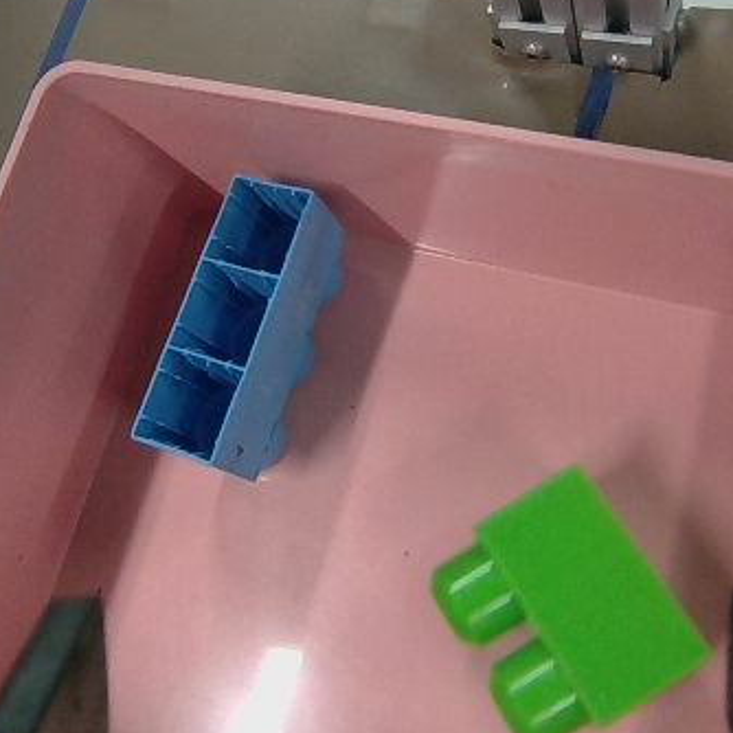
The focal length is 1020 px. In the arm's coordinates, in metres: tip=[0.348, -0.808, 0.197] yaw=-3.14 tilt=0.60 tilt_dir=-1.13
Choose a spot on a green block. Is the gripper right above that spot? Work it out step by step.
Green block: pixel (554, 565)
Where the gripper would land: (532, 652)
Error right in the image ≈ 0.009 m
Error up in the image ≈ 0.023 m
Image right, in the arm's axes = (cos(yaw), sin(yaw)) = (cos(-3.14), sin(-3.14)) = (-1.000, -0.002)
Image up, in the arm's axes = (-sin(yaw), cos(yaw)) = (0.002, -1.000)
Move = error right × image right + error up × image up = 0.009 × (-1.000, -0.002) + 0.023 × (0.002, -1.000) = (-0.009, -0.023) m
New position = tip + move = (0.348, -0.808) + (-0.009, -0.023) = (0.339, -0.831) m
Length of the move = √((-0.009)² + (-0.023)²) = 0.025 m
Lined up (within 0.02 m)? 0.025 ≥ 0.02, so no
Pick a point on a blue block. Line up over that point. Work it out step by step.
Blue block: pixel (275, 216)
Where the gripper would land: (532, 652)
Error right in the image ≈ -0.077 m
Error up in the image ≈ 0.148 m
Image right, in the arm's axes = (cos(yaw), sin(yaw)) = (cos(-3.14), sin(-3.14)) = (-1.000, -0.002)
Image up, in the arm's axes = (-sin(yaw), cos(yaw)) = (0.002, -1.000)
Move = error right × image right + error up × image up = -0.077 × (-1.000, -0.002) + 0.148 × (0.002, -1.000) = (0.077, -0.148) m
New position = tip + move = (0.348, -0.808) + (0.077, -0.148) = (0.425, -0.956) m
Length of the move = √(0.077² + (-0.148)²) = 0.167 m
Lined up before the move (within 0.02 m)? 0.167 ≥ 0.02, so no
